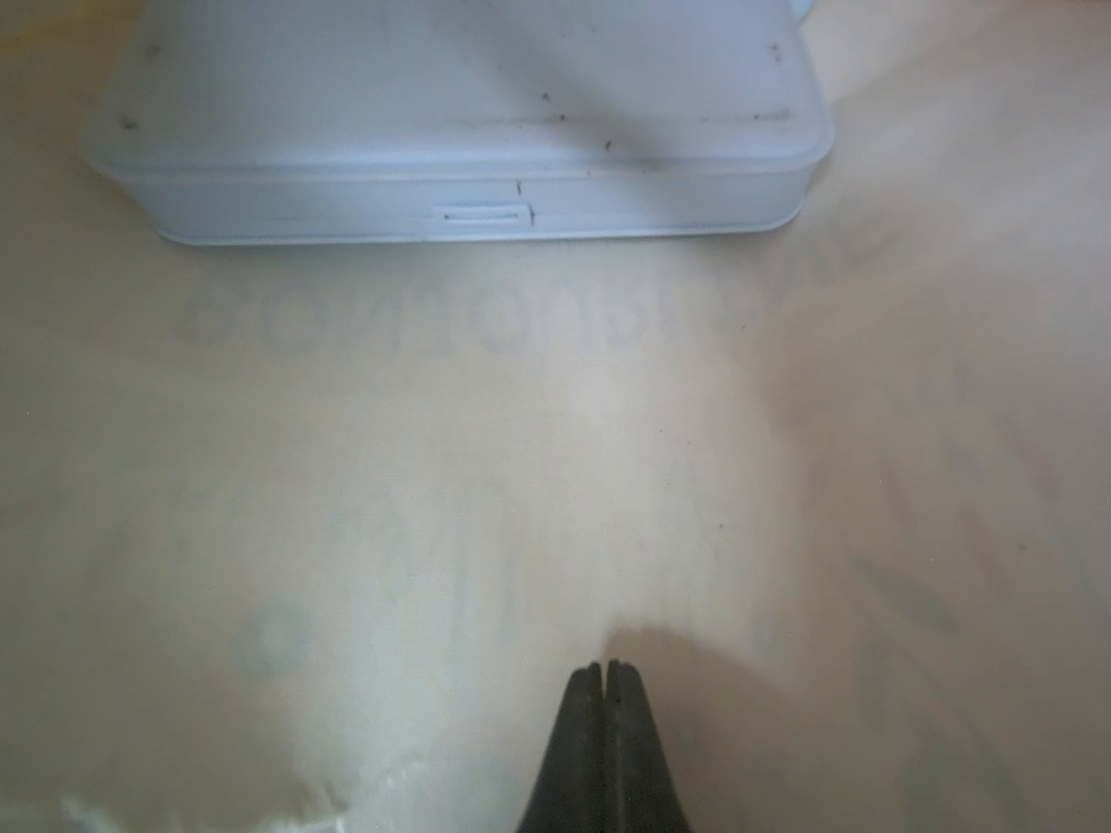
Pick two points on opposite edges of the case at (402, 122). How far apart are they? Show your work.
Physical size ≈ 20.8 cm
Opposite edges: (91, 122), (832, 122)
Apparent size = 832 − 91 = 741 px
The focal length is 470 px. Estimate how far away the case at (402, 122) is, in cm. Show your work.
Depth = focal length × physical size / apparent size = 470 × 20.8 / 741 = 13.2 cm
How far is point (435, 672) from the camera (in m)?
0.110
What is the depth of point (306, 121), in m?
0.128
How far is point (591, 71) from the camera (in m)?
0.135
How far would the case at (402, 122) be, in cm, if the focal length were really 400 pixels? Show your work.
Depth = focal length × physical size / apparent size = 400 × 20.8 / 741 = 11.2 cm
